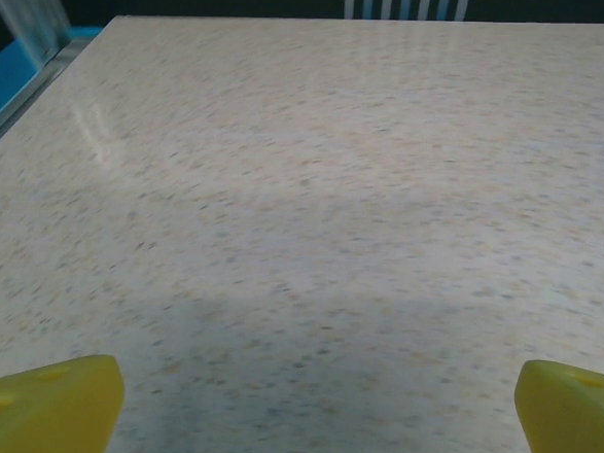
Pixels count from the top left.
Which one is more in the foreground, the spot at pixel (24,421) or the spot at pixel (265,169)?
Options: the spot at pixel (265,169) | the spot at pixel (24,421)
the spot at pixel (24,421)
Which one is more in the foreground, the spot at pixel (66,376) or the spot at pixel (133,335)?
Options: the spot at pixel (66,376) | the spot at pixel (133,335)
the spot at pixel (66,376)
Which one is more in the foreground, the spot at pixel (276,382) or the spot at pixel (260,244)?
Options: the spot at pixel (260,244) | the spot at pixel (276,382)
the spot at pixel (276,382)
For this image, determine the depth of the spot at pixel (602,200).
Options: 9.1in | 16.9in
9.1in
